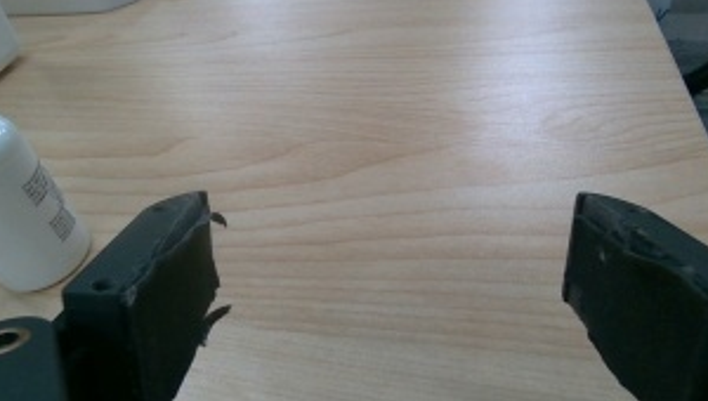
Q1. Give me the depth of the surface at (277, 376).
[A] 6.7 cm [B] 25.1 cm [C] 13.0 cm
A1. C

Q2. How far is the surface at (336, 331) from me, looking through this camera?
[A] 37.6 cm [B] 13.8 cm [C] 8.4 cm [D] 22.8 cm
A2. B

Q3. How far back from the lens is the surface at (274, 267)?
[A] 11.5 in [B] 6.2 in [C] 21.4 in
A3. B

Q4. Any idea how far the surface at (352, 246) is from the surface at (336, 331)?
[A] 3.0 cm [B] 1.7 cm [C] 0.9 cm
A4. A

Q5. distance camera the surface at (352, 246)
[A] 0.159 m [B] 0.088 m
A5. A

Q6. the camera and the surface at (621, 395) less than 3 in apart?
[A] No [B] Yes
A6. A

